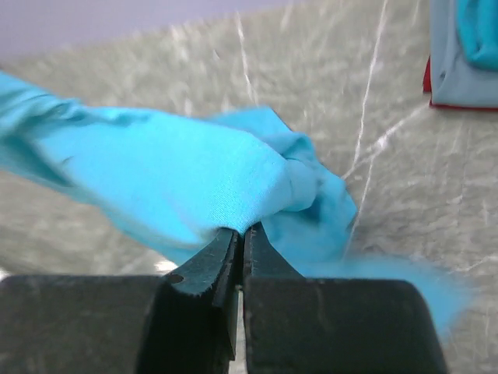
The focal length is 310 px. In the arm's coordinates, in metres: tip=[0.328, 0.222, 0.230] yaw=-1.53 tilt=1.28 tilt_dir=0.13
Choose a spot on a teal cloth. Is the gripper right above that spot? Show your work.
Teal cloth: at (476, 15)
Where the gripper would land: (244, 223)
Gap right in the image ~ 0.204 m
Gap up in the image ~ 0.249 m
Image right, in the arm's axes = (cos(yaw), sin(yaw)) = (cos(-1.53), sin(-1.53)) = (0.041, -0.999)
Image up, in the arm's axes = (-sin(yaw), cos(yaw)) = (0.999, 0.041)
Move = gap right * image right + gap up * image up = 0.204 * (0.041, -0.999) + 0.249 * (0.999, 0.041) = (0.257, -0.194) m
New position = tip + move = (0.328, 0.222) + (0.257, -0.194) = (0.585, 0.028) m
Length of the move = sqrt(0.257**2 + (-0.194)**2) = 0.322 m
Lined up (within 0.02 m)? 0.322 >= 0.02, so no
